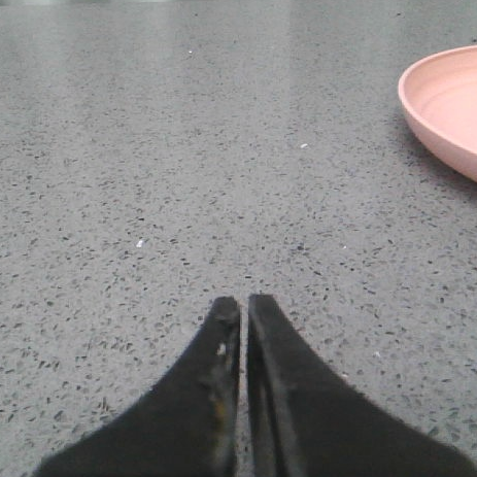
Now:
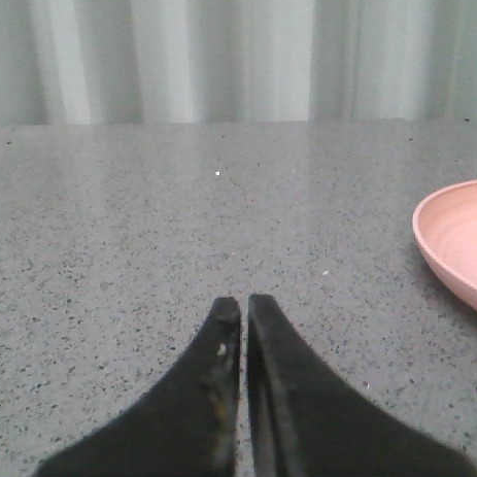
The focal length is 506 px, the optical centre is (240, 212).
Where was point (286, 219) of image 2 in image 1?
[264, 95]
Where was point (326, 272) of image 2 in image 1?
[304, 145]
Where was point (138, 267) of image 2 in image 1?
[104, 143]
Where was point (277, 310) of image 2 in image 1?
on the gripper
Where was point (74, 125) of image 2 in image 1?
[32, 5]
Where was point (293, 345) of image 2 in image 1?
on the gripper
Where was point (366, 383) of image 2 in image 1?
[343, 245]
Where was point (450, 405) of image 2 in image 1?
[429, 262]
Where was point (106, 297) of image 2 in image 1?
[70, 172]
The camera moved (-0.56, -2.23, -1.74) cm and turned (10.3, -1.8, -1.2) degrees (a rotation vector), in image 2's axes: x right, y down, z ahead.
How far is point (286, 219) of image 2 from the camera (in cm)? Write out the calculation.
Match in image 1: (264, 95)
Lens distortion: small
With the camera's turn undone = (264, 95) rotated by (-10.3, 1.8, 1.2) degrees = (281, 189)
Disparity in y = 189 − 219 = -30 px
Pixels from centre = 189 − 212 = -23 px
Depth = (focal length × move down − pixels from centre × move ahead) ÷ disparity = (506 × (-2.23) − (-23) × (-1.74)) ÷ (-30) = (-1128.38 − 40.02) ÷ (-30) = -1168.4 ÷ (-30) = 38.9 cm
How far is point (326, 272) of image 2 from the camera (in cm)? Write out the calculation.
Match in image 1: (304, 145)
Lens distortion: small
With the camera's turn undone = (304, 145) rotated by (-10.3, 1.8, 1.2) degrees = (320, 238)
Disparity in y = 238 − 272 = -34 px
Pixels from centre = 238 − 212 = 26 px
Depth = (focal length × move down − pixels from centre × move ahead) ÷ disparity = (506 × (-2.23) − 26 × (-1.74)) ÷ (-34) = (-1128.38 − (-45.24)) ÷ (-34) = -1083.14 ÷ (-34) = 31.9 cm
